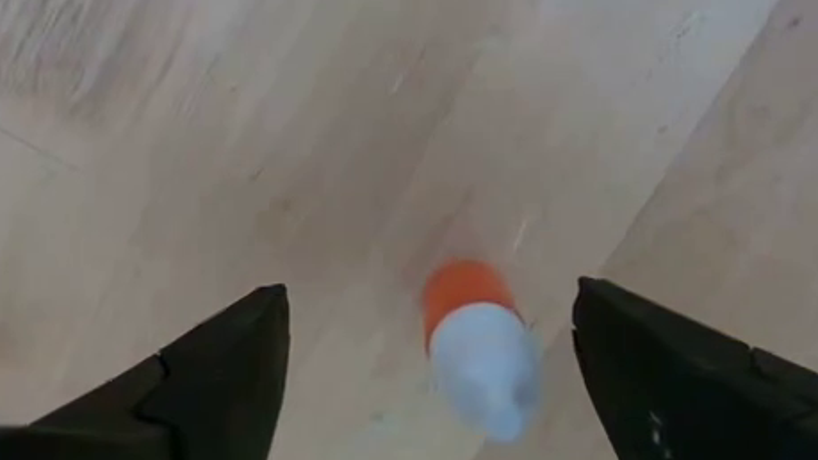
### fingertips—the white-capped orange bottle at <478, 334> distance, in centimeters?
1.3 centimeters

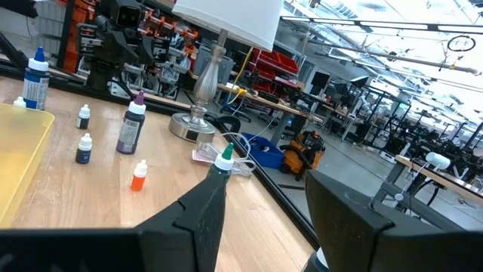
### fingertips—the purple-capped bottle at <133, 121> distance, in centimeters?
38.4 centimeters

